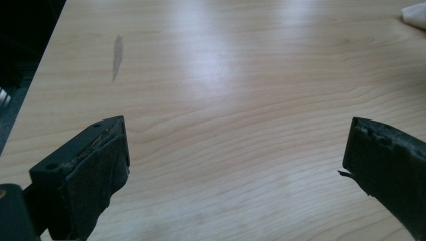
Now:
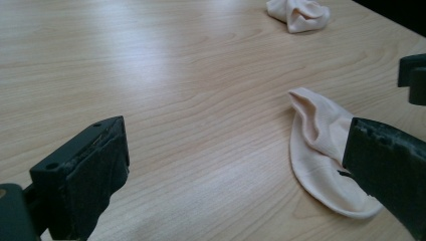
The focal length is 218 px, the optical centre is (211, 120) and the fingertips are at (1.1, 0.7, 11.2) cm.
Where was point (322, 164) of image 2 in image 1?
out of view
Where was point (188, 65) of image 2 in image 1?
[339, 63]
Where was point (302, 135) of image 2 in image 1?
out of view
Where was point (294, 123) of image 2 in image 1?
out of view
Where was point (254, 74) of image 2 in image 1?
[406, 76]
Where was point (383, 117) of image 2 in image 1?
out of view
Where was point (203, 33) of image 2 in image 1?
[343, 36]
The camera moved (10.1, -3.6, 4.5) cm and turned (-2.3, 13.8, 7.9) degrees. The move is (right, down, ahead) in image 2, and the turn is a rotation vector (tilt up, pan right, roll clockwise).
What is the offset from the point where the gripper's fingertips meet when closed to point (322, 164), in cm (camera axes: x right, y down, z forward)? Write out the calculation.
Same point in image 1: out of view, so can't triangulate
Estimated depth ≈ 16.5 cm
Right of the camera = (x − centre x) × depth ÷ focal length = (322 − 211) × 16.5 ÷ 218 = 8.4 cm
Down from the camera = (y − centre y) × depth ÷ focal length = (164 − 120) × 16.5 ÷ 218 = 3.3 cm
Offset = (right, down, depth) − fingertips = (8.4, 3.3, 16.5) − (1.1, 0.7, 11.2) = (7.3, 2.6, 5.3) cm
Would closing now pinch that exact spot? no
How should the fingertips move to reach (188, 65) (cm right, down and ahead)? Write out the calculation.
Same point in image 1: (339, 63)
Lens distortion: small
With the camera's turn undone = (339, 63) rotated by (2.3, -13.8, -7.9) degrees = (269, 47)
Parallax in x = 269 − 188 = 81 px
Pixels from centre = 269 − 211 = 58 px
Depth = (focal length × move right − pixels from centre × move ahead) ÷ parallax = (218 × 10.1 − 58 × 4.5) ÷ 81 = (2201.8 − 261) ÷ 81 = 1940.8 ÷ 81 = 24.0 cm
Right of the camera = (x − centre x) × depth ÷ focal length = (188 − 211) × 24.0 ÷ 218 = -2.5 cm
Down from the camera = (y − centre y) × depth ÷ focal length = (65 − 120) × 24.0 ÷ 218 = -6.1 cm
Offset = (right, down, depth) − fingertips = (-2.5, -6.1, 24.0) − (1.1, 0.7, 11.2) = (-3.6, -6.8, 12.8) cm
Would closing now pinch that exact spot? no
